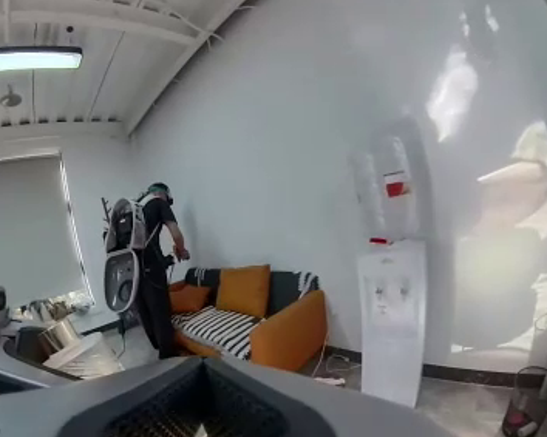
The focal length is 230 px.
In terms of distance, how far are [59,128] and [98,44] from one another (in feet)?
5.27

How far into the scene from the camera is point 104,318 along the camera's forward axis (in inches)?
94.99

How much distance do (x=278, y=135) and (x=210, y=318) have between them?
1491 millimetres

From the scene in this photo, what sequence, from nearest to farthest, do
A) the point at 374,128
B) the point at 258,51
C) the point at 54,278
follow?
the point at 374,128
the point at 258,51
the point at 54,278

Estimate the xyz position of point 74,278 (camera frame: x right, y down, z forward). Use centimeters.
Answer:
(-264.7, 77.9, 234.0)

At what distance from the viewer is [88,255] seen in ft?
8.21

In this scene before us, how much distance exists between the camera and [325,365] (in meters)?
1.52

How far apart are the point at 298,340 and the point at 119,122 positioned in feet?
12.22

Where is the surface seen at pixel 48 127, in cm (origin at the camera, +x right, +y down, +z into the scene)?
(-288.7, -138.0, 215.0)

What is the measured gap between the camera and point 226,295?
1.86 meters

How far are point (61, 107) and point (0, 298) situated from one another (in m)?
3.37

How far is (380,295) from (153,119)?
305.4 centimetres

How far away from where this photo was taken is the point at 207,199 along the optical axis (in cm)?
223.2

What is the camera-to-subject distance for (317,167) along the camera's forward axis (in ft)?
5.08

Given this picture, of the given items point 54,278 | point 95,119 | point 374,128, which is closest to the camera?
point 374,128

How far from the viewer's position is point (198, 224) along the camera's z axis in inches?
92.73

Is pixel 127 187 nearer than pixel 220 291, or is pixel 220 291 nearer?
pixel 220 291

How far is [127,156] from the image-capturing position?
10.265 feet

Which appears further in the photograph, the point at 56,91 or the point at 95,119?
the point at 95,119

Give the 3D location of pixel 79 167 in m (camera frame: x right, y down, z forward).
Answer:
(-2.661, -0.824, 2.561)

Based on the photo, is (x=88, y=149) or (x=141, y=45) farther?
(x=88, y=149)

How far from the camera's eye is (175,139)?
8.038 feet

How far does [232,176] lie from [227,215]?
352 mm
